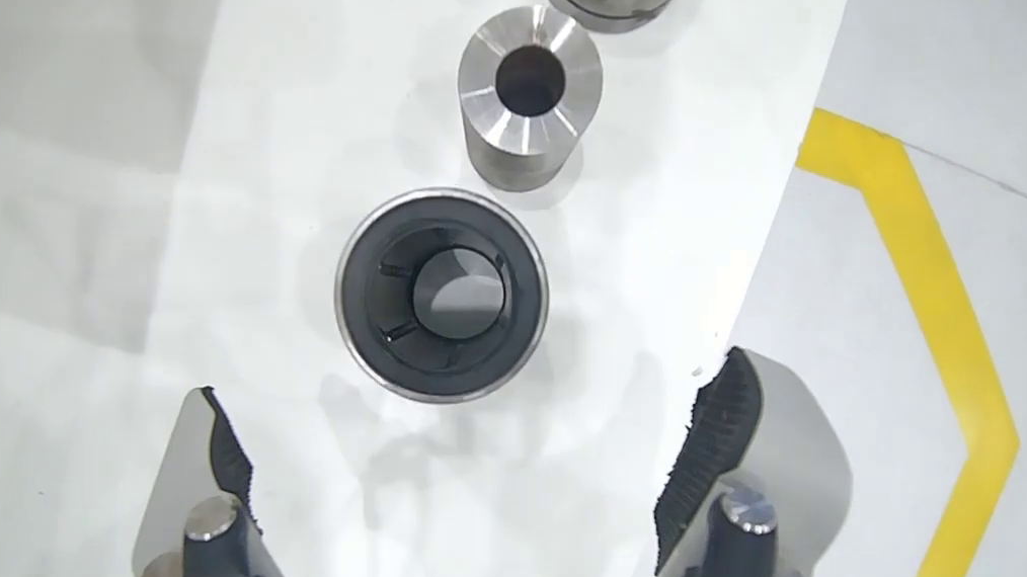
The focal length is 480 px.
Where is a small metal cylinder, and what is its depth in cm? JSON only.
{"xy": [532, 69], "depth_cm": 12.6}
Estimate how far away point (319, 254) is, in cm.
18.0
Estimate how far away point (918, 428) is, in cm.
77.0
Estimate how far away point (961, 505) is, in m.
0.783
